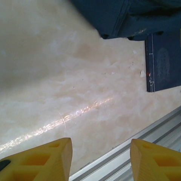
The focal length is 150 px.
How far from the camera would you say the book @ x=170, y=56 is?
About 10.6 inches
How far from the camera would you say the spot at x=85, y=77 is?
About 8.3 inches
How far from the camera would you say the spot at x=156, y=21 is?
About 6.7 inches
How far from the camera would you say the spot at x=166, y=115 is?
About 11.7 inches
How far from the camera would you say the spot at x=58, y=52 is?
About 7.5 inches
